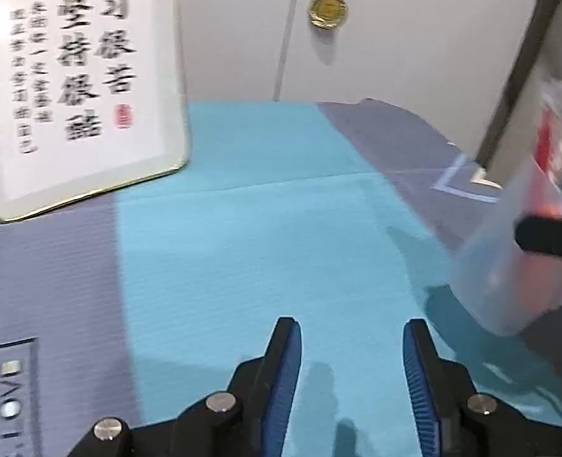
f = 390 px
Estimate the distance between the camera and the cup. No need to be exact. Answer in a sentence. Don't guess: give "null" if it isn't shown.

That's 18 cm.

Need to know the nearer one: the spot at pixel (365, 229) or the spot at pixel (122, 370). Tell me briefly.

The spot at pixel (122, 370).

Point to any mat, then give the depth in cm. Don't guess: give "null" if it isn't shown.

(243, 263), 26 cm

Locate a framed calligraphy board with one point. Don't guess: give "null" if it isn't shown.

(79, 62)

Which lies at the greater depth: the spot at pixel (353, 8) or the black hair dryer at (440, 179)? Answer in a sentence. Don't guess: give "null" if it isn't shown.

null

